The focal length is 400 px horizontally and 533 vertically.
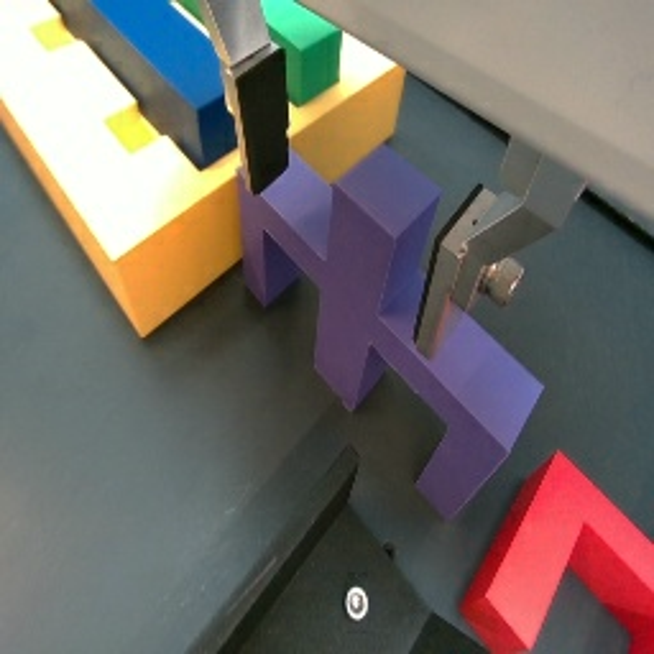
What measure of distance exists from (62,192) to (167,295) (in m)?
0.072

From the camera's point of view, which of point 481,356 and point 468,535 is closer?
point 481,356

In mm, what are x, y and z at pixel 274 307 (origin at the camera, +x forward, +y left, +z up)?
(246, 28, 9)

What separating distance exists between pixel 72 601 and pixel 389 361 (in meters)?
0.156

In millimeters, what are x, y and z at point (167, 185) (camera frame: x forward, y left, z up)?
(209, 80, 56)

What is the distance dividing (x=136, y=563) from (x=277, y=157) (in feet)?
0.489

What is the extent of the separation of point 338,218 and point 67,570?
164 mm

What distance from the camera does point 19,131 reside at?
24.1cm

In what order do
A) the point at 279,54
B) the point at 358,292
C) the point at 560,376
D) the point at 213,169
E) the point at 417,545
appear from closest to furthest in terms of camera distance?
the point at 279,54 < the point at 358,292 < the point at 417,545 < the point at 213,169 < the point at 560,376

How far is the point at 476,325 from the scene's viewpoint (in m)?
0.167

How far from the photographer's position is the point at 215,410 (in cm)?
21.3

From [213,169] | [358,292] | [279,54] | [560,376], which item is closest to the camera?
[279,54]

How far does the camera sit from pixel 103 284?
0.798 feet

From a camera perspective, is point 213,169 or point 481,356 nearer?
point 481,356

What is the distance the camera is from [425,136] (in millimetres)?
338

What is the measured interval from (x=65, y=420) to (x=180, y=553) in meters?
0.082

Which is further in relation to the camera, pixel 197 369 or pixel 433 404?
pixel 197 369

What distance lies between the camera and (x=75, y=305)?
0.771ft

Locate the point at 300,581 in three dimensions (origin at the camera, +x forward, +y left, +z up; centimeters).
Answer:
(17.4, 0.9, -8.4)

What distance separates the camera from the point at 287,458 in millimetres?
205

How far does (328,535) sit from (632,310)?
24.1 cm

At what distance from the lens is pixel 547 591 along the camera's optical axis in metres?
0.158

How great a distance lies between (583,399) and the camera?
23.5 centimetres
